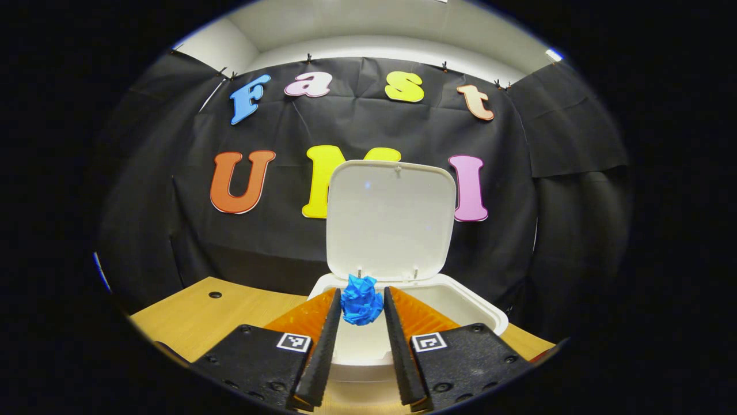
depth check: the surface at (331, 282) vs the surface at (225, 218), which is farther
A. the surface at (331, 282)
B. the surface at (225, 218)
B. the surface at (225, 218)
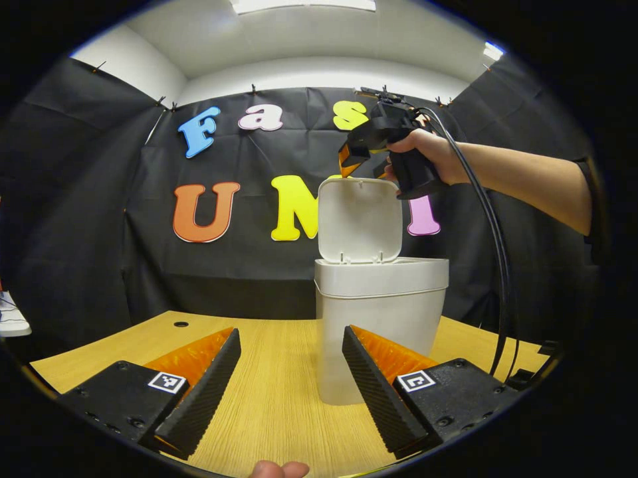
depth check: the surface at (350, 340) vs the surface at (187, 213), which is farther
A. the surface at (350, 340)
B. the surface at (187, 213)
B. the surface at (187, 213)
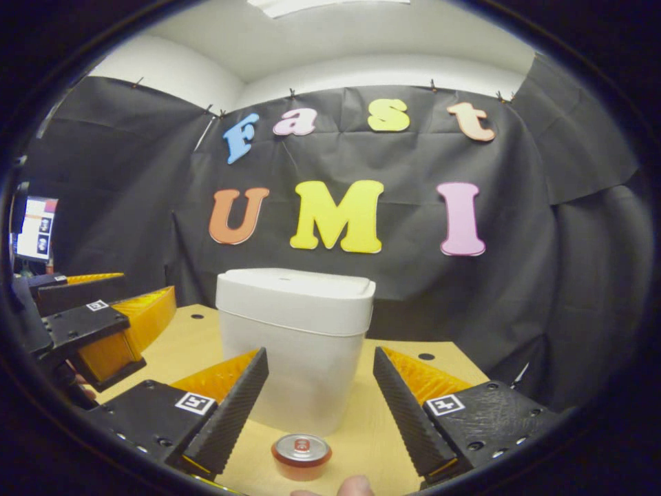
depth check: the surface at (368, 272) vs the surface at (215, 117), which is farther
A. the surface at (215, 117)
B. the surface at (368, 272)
A. the surface at (215, 117)
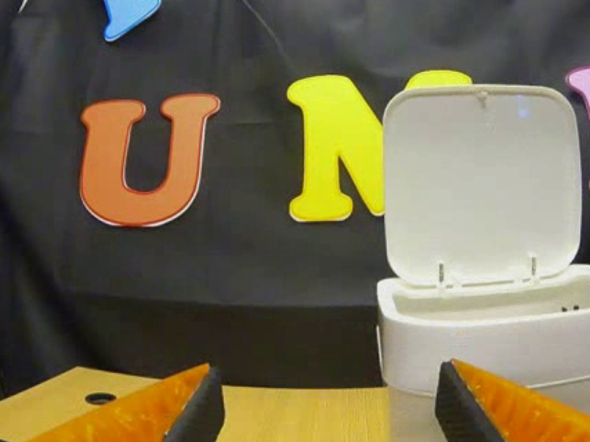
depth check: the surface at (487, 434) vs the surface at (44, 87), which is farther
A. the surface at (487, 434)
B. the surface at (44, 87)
B. the surface at (44, 87)
